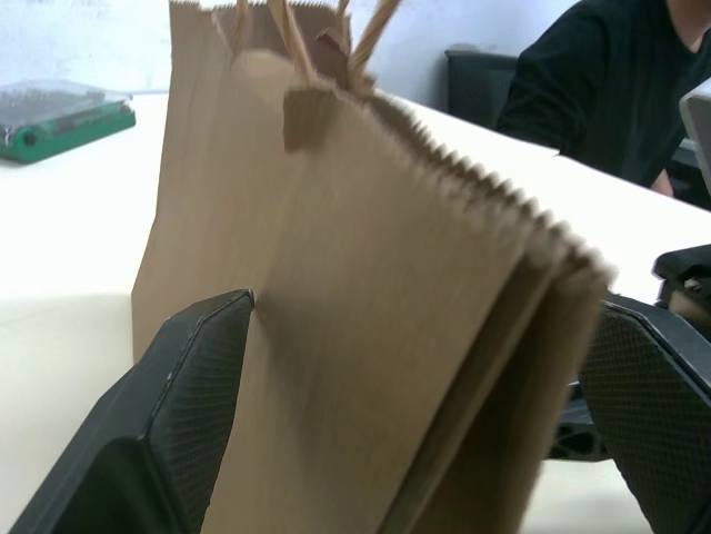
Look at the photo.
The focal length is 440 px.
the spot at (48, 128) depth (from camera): 17.8 inches
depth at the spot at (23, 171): 16.3 inches
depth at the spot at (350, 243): 3.1 inches
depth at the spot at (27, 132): 17.1 inches
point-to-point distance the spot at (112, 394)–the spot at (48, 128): 20.1 inches
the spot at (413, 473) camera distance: 2.5 inches
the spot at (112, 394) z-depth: 2.4 inches
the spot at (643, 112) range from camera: 33.0 inches
